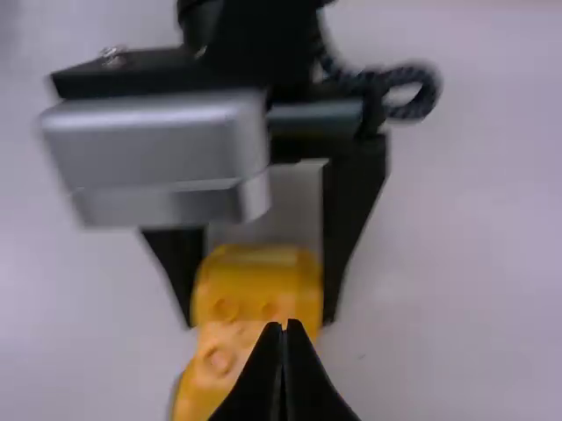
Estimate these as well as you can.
Is the distance from the camera to the yellow car near [255, 303] greater than the distance to the spot at [453, 391]?
No
Need depth of the spot at [443, 312] from the camera.
Seen from the camera, the spot at [443, 312] lies at a depth of 0.174 m.
depth from camera for the spot at [358, 360]
Looking through the camera, the spot at [358, 360] is about 0.164 m away.
distance from camera to the spot at [508, 260]?
Relative to the camera, the spot at [508, 260] sits at a depth of 0.187 m.
Depth of the spot at [355, 328] from the viewer?
Relative to the camera, the spot at [355, 328] sits at a depth of 0.171 m.
Find the distance between the yellow car near [255, 303] and the spot at [273, 279].
The yellow car near [255, 303] and the spot at [273, 279] sit about 0.012 m from each other.
I'd like the distance from the camera to the spot at [385, 303].
The camera sees the spot at [385, 303] at a depth of 0.176 m.
Could you tell me how far apart the spot at [508, 260] and the spot at [385, 303] really are?
The spot at [385, 303] lies at a distance from the spot at [508, 260] of about 0.075 m.
